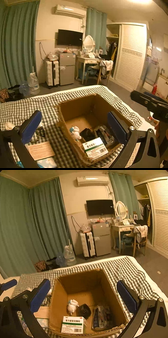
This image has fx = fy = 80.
| the surface at (44, 67) distance from viewpoint | 1.76 m. |
| camera range to the paper card @ (41, 150) | 0.20 m. |
| the surface at (105, 76) vs the surface at (61, 134) farther | The surface at (105, 76). |
| closest between the surface at (84, 89) and the surface at (80, 56) | The surface at (84, 89). |
| depth reading for the surface at (52, 50) | 1.79 m. |
| direct distance the surface at (52, 50)–the paper card @ (41, 150) | 2.04 m. |
| the surface at (42, 38) observed depth | 1.52 m. |
